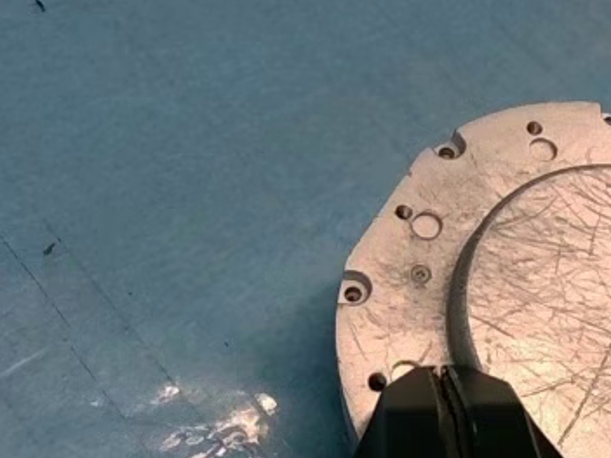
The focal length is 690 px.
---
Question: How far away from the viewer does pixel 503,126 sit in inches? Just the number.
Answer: 5.0

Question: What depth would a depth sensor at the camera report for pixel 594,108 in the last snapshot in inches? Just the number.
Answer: 5.1

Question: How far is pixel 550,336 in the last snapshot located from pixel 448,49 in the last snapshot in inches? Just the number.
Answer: 5.4

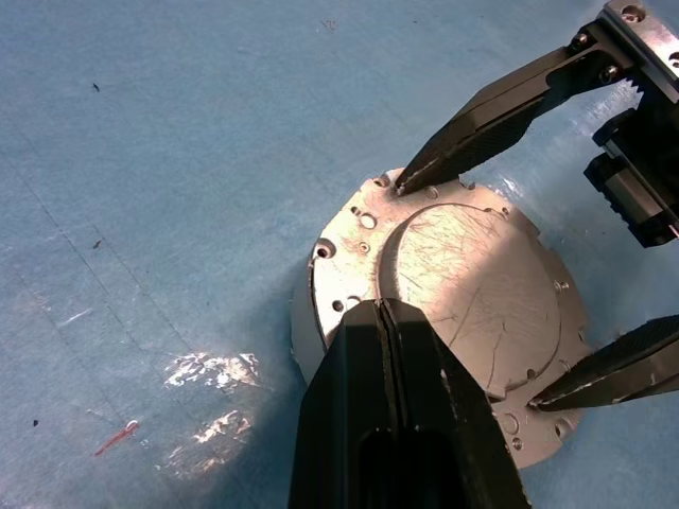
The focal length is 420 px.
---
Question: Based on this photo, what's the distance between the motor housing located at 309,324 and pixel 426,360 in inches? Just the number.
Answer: 1.7

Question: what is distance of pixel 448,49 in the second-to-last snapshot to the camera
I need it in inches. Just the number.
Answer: 8.6

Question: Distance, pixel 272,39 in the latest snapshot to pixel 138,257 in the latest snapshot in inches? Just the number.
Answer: 5.5

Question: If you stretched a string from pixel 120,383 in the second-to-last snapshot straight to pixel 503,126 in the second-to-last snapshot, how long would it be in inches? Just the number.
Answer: 3.7

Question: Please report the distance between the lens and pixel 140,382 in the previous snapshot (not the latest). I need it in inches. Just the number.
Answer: 5.7

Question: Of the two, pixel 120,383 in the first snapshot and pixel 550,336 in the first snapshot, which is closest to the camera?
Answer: pixel 550,336 in the first snapshot

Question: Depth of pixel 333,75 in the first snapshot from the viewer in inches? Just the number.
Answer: 7.9

